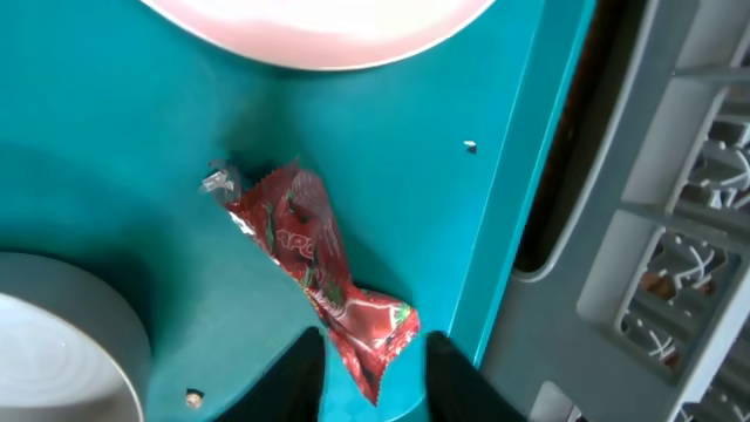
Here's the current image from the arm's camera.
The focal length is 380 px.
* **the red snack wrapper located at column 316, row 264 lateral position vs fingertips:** Left 2 cm.
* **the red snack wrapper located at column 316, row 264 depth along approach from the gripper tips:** 4 cm.
